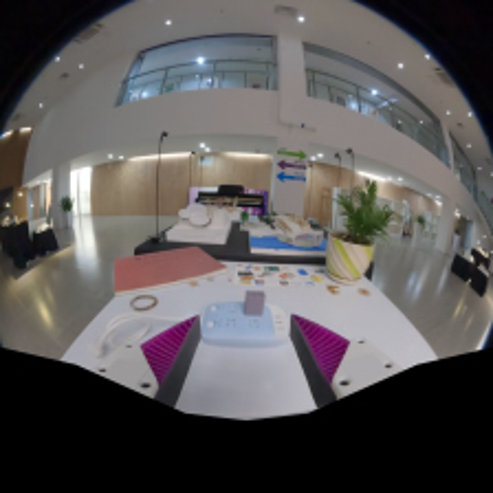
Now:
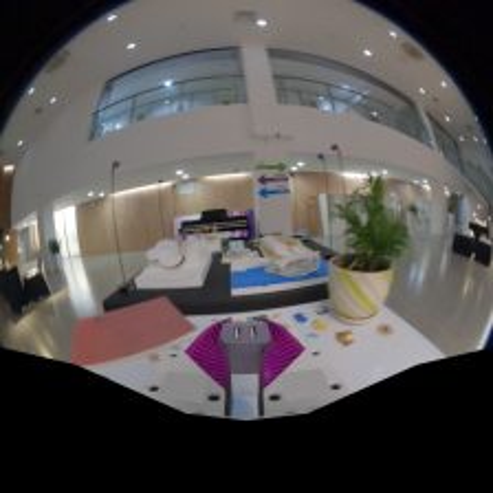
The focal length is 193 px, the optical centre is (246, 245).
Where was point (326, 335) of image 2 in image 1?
[320, 285]
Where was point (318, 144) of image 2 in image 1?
[339, 140]
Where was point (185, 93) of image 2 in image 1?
[217, 71]
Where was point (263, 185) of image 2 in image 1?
[281, 170]
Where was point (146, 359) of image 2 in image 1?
[187, 285]
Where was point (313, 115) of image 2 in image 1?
[339, 112]
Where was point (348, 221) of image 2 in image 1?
[344, 206]
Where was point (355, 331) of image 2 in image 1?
[341, 287]
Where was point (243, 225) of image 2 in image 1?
[257, 203]
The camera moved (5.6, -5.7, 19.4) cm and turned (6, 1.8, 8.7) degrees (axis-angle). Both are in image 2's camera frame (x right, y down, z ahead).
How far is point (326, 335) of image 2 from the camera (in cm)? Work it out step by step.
In image 1: (320, 285)
Lens distortion: too large to triangulate
Depth ≈ 38.9 cm
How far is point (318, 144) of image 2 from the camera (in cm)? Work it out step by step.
In image 1: (339, 140)
Lens distortion: too large to triangulate
Depth ≈ 328.9 cm
